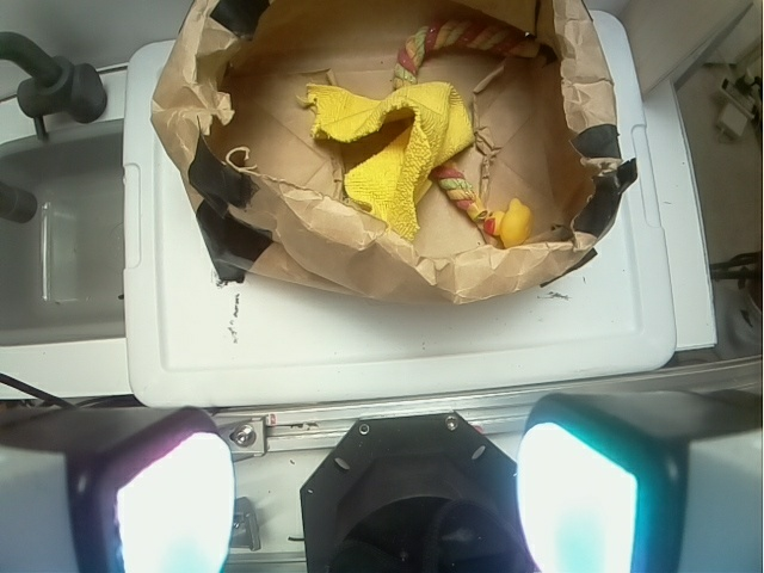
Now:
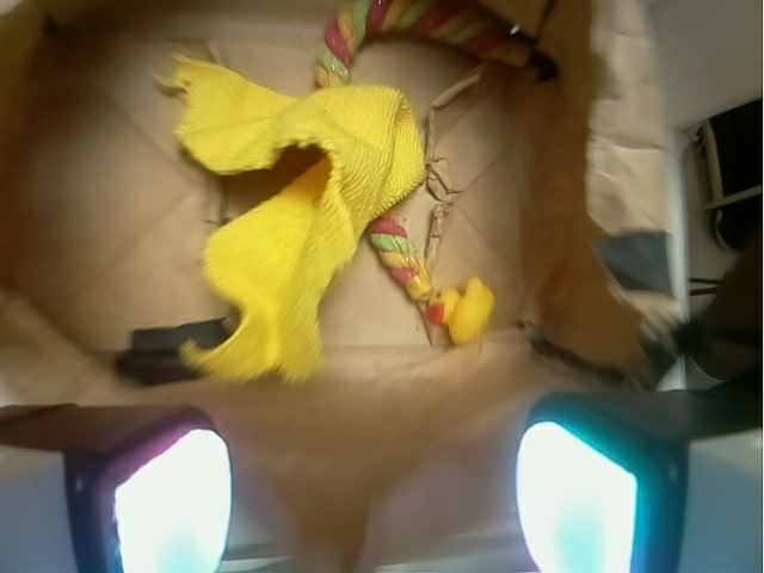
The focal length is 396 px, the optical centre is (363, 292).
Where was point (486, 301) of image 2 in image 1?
[524, 213]
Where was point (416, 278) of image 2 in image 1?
[473, 204]
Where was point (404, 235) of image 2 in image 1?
[463, 178]
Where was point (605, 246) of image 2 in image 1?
[575, 139]
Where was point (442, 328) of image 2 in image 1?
[496, 239]
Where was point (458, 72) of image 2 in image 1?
[490, 68]
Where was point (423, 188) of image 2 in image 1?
[473, 148]
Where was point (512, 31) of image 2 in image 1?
[526, 34]
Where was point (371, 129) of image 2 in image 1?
[434, 105]
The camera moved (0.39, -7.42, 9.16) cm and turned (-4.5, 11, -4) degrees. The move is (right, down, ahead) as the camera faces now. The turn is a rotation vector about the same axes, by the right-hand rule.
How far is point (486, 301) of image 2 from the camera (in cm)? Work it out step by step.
Match in image 1: (524, 213)
Lens distortion: small
With the camera's turn undone = (524, 213) rotated by (4.5, -11, 4) degrees = (449, 194)
Shift in y = 194 - 301 = -107 px
Pixels from centre = 194 - 292 = -98 px
Depth = (focal length * move down - pixels from centre * move ahead) / shift = (396 * (-7.42) - (-98) * 9.16) / (-107) = (-2938.32 - (-897.68)) / (-107) = -2040.64 / (-107) = 19.1 cm
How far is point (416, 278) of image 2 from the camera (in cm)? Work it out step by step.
Match in image 1: (473, 204)
Lens distortion: small
With the camera's turn undone = (473, 204) rotated by (4.5, -11, 4) degrees = (402, 180)
Shift in y = 180 - 278 = -98 px
Pixels from centre = 180 - 292 = -112 px
Depth = (focal length * move down - pixels from centre * move ahead) / shift = (396 * (-7.42) - (-112) * 9.16) / (-98) = (-2938.32 - (-1025.92)) / (-98) = -1912.4 / (-98) = 19.5 cm
